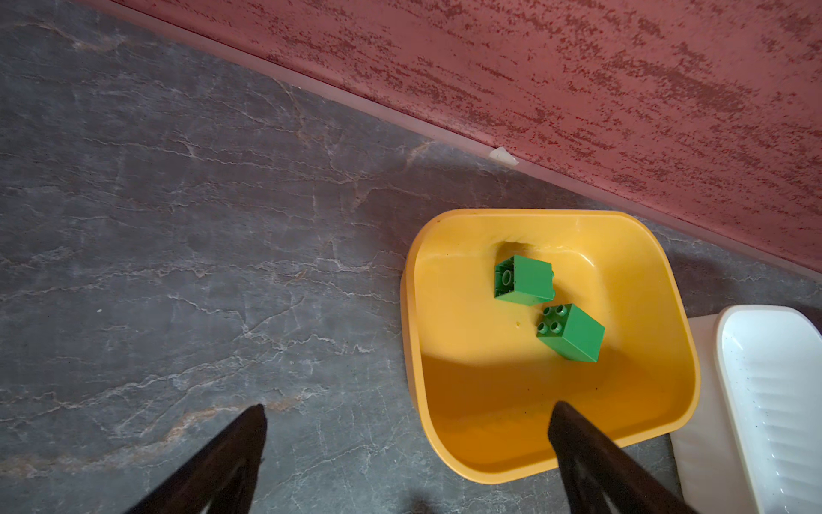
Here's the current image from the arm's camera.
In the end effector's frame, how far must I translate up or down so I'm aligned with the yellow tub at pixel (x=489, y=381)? 11.4 cm down
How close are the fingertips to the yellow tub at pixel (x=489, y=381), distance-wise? 17.8 cm
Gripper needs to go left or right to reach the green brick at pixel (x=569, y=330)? right
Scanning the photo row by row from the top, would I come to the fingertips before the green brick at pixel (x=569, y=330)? no
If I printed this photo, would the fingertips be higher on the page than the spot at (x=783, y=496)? yes
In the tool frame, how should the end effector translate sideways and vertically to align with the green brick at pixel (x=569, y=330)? 14.0 cm right / 7.6 cm down
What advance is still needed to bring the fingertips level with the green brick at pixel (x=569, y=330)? 13.0 cm
